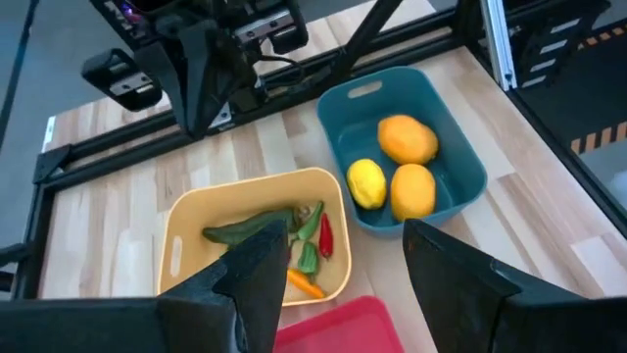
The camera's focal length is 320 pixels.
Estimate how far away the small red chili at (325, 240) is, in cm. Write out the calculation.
True size ≈ 5.6 cm
Opposite edges: (325, 213), (325, 258)
Size in the image = 258 - 213 = 45 px
Distance = focal length * true size / size in the image = 320 * 5.6 / 45 = 39.8 cm
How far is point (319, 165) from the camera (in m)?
0.455
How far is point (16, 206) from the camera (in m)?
1.673
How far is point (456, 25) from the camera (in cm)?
49.8
